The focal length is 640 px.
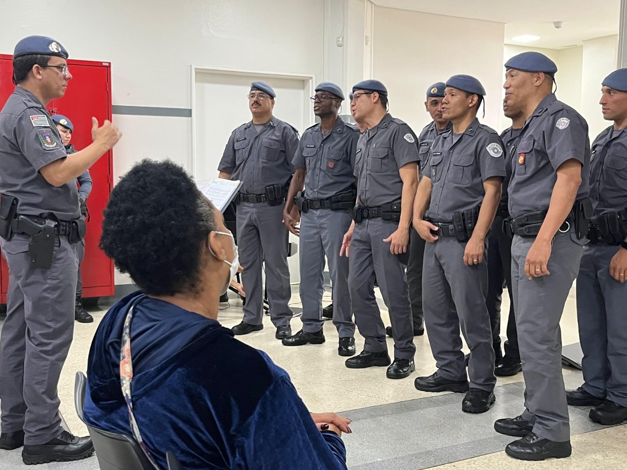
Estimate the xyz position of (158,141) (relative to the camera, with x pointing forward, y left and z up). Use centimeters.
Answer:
(584, 141, 84)

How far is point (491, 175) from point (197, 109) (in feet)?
12.1

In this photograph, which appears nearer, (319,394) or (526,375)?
(526,375)

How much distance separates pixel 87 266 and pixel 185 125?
61.9 inches

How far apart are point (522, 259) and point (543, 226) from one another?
184mm

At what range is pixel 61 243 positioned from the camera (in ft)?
8.30

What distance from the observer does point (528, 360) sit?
266 cm

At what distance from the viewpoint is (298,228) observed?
5336 millimetres

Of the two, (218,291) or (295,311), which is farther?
(295,311)

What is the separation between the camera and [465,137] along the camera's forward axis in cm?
324

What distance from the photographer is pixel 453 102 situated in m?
3.24

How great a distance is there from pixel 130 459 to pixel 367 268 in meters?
2.95

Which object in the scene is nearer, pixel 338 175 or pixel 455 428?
pixel 455 428

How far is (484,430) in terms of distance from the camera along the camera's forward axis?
293 centimetres

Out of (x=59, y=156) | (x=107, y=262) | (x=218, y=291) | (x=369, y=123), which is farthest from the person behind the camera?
(x=107, y=262)

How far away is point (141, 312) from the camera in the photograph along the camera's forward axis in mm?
1182

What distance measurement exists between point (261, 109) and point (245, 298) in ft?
4.67

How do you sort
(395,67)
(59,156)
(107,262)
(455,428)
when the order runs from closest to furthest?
1. (59,156)
2. (455,428)
3. (107,262)
4. (395,67)

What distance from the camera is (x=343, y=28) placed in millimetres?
6273

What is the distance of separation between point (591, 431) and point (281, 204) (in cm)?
254

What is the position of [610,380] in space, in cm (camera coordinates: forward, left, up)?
(310, -143, -70)

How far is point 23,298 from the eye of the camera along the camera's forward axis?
2.55 meters

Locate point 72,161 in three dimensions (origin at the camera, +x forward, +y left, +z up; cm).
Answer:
(240, 90, 27)
